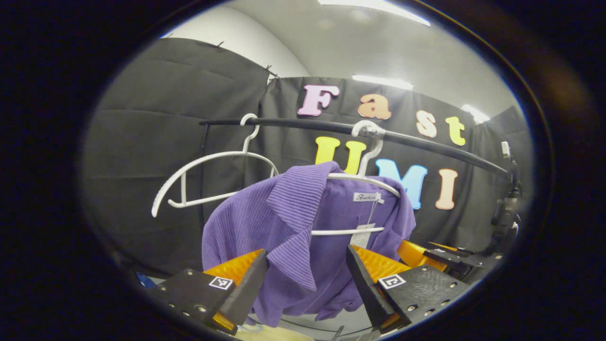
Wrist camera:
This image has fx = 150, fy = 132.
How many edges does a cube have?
Twelve edges
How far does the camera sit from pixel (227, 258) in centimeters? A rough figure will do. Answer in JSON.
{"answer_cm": 16}
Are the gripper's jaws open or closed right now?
The gripper is open, with a wide gap between its two fingers.
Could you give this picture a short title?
Robot Gripper Reaching for Hanging Laundry
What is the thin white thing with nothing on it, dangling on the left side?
It is an empty clothes hanger.
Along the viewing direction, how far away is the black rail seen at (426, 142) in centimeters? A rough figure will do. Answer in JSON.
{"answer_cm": 16}
